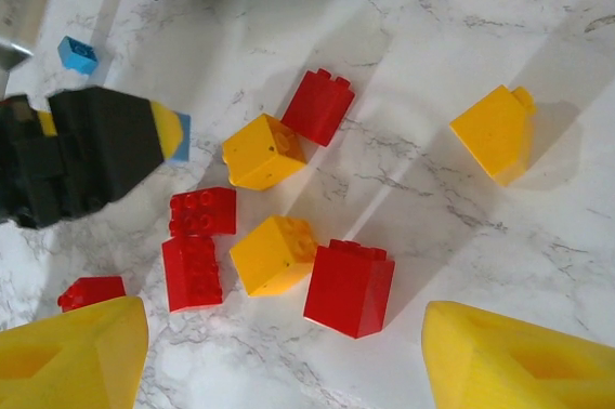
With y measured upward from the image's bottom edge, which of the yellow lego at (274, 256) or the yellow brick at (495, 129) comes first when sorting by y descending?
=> The yellow brick.
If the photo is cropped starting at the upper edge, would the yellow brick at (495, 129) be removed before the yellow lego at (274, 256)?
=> Yes.
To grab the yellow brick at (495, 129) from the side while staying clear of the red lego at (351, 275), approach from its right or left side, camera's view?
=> Right.
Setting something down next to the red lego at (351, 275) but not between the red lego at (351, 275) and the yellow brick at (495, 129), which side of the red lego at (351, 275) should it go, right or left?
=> Left.
